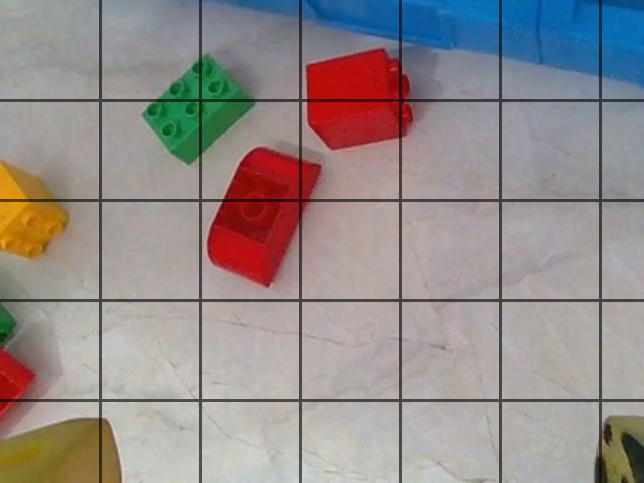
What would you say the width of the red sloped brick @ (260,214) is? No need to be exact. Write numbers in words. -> Thirty-seven millimetres.
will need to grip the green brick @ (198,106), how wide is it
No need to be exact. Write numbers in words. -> Forty-eight millimetres.
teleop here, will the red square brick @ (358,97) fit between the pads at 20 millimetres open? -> No.
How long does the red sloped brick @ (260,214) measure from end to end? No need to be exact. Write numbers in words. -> Sixty-one millimetres.
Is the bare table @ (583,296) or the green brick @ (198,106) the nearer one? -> The bare table.
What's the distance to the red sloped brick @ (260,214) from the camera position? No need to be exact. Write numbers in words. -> Three hundred eighteen millimetres.
